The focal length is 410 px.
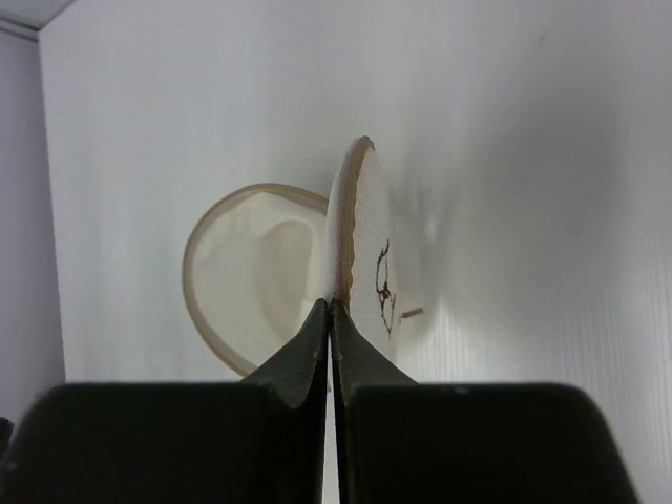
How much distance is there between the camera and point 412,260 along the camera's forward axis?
34.1cm

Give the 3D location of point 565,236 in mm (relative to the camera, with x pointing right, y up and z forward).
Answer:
(157, 11, 276)

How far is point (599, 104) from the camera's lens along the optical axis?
0.260m

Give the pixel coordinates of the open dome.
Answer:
[252, 273]

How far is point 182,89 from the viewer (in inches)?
19.90

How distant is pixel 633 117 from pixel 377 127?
0.592 feet

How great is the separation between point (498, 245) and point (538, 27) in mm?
151

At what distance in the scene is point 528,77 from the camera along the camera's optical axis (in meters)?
0.282

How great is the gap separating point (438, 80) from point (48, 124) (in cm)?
73.7

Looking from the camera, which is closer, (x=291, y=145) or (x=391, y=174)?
(x=391, y=174)

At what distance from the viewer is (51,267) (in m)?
0.794

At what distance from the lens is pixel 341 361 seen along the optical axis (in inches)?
3.55

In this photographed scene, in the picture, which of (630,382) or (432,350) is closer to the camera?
(630,382)

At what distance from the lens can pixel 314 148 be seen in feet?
1.285

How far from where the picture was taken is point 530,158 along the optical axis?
285 mm

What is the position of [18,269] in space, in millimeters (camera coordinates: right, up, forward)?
(-584, -30, 751)

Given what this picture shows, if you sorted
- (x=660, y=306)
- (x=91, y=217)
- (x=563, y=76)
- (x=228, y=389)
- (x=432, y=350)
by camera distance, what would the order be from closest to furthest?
(x=228, y=389), (x=660, y=306), (x=563, y=76), (x=432, y=350), (x=91, y=217)

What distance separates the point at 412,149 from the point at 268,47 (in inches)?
7.91
